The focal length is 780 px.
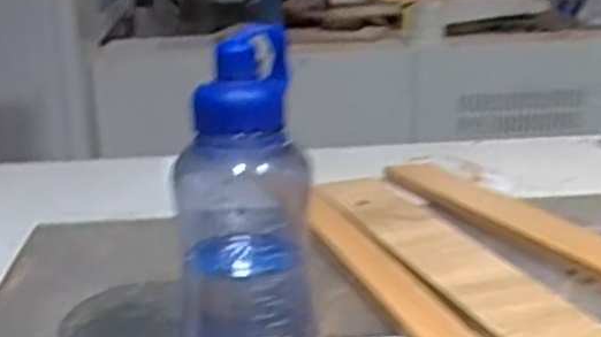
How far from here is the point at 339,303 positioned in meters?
0.747

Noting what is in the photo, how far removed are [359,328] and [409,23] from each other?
210.9 cm

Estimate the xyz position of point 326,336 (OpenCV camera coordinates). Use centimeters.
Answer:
(2.3, 14.7, 68.5)

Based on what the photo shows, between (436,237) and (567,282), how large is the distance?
0.139 meters

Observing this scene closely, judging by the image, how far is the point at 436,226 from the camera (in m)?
0.881

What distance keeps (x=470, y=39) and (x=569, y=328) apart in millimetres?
2128

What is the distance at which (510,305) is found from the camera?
692 millimetres

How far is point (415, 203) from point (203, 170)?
0.441 m

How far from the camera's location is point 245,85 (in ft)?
1.754

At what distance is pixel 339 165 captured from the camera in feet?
4.443

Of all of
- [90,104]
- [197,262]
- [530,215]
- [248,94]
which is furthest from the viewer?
[90,104]

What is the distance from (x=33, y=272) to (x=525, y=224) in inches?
21.24

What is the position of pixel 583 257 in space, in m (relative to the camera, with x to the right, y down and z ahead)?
(0.291, 0.091, 0.815)

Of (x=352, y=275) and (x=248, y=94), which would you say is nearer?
(x=248, y=94)

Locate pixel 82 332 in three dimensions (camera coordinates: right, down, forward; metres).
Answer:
(-0.194, 0.146, 0.685)

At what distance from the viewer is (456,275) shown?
75.3 cm

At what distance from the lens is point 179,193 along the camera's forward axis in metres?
0.579

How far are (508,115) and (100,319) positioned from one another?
84.16 inches

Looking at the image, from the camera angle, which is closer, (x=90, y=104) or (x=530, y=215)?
(x=530, y=215)

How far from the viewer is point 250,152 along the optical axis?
55.0cm

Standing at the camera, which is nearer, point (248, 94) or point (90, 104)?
point (248, 94)

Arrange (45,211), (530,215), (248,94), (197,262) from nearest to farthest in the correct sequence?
(248,94)
(197,262)
(530,215)
(45,211)

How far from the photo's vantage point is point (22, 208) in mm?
1071
